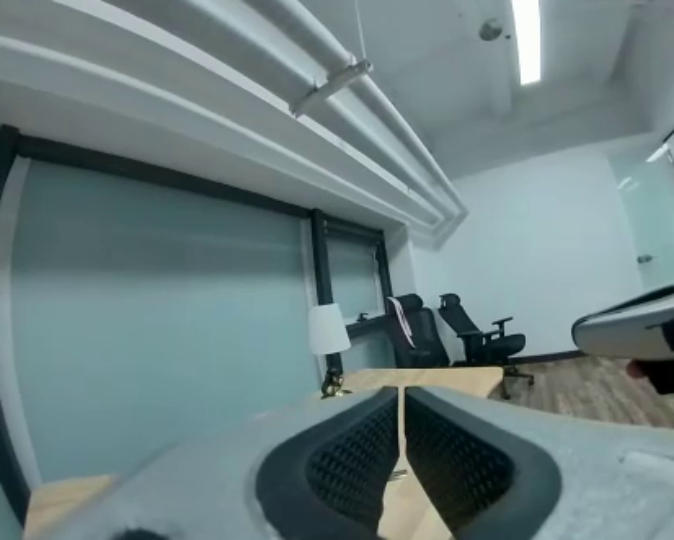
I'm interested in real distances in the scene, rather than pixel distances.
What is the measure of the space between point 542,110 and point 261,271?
12.347ft

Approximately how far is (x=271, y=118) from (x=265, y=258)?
741mm

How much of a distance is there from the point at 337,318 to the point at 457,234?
2.562 meters

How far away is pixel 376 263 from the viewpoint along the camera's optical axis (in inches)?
95.04

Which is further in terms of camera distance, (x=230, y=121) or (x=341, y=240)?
(x=341, y=240)

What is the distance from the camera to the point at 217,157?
990 mm

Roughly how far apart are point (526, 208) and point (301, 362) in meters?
2.903

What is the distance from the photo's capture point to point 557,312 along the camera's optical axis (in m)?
2.035

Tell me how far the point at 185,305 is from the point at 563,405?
2546 millimetres

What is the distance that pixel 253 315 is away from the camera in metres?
1.318

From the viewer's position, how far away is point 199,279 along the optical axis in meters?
1.125

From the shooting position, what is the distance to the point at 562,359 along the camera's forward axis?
196.4cm

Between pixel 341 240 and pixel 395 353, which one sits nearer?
pixel 341 240

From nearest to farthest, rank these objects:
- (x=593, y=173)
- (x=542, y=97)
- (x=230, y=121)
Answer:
(x=230, y=121) → (x=593, y=173) → (x=542, y=97)

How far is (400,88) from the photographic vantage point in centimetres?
232.9

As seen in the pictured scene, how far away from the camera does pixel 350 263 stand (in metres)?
2.070

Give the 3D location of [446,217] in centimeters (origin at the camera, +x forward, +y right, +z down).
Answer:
(289.9, 138.1, -68.6)

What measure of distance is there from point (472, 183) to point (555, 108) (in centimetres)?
160.1

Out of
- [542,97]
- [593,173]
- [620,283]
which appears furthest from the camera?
[542,97]

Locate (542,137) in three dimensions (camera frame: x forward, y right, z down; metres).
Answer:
(2.171, 2.489, -1.725)

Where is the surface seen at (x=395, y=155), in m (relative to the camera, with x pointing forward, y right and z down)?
(1.516, 0.366, -0.767)

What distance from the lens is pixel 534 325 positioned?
2196 millimetres
